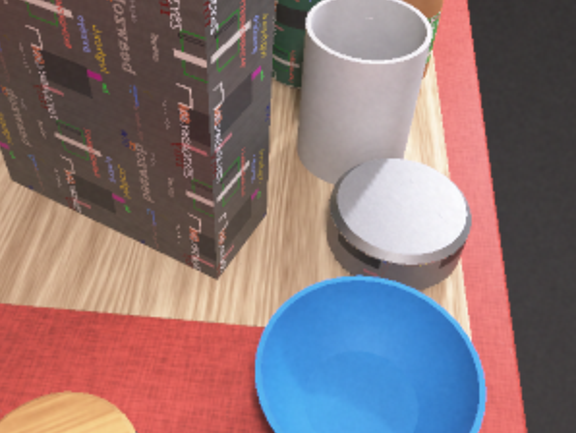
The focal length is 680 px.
At what distance from the camera does the bowl at x=370, y=383 appear? Answer in inches.
14.4 inches

At what distance from the camera does the can at x=397, y=223 appear? Answer in inches.
15.7 inches

At what distance from the camera does the surface at x=142, y=78 appear? Answer in inches.
12.4 inches

At what distance from the camera does the surface at x=387, y=397 appear? Answer in inches.
14.2 inches

